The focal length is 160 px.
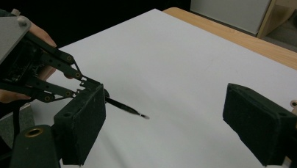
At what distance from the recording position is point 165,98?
327mm

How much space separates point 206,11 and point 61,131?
6.071ft

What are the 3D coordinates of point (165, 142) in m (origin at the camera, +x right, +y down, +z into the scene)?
(0.029, 0.097, 0.265)

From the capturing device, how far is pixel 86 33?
1296 mm

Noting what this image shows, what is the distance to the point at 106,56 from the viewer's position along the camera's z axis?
0.45 metres

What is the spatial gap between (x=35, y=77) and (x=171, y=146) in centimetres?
21.2

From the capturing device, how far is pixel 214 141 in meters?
0.26

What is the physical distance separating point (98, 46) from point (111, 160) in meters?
0.35

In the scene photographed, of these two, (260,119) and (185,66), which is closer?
(260,119)

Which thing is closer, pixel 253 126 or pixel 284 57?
pixel 253 126

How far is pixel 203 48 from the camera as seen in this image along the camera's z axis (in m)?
0.43

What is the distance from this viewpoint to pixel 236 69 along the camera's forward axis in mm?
359

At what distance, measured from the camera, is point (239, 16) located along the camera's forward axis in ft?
4.58

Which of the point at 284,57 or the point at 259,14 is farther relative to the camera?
the point at 259,14

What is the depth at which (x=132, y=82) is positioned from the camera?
0.37 meters

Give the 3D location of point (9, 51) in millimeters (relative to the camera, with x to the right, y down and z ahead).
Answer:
(-111, -26, 127)

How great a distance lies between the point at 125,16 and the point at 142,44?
3.612 ft

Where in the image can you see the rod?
(125, 108)
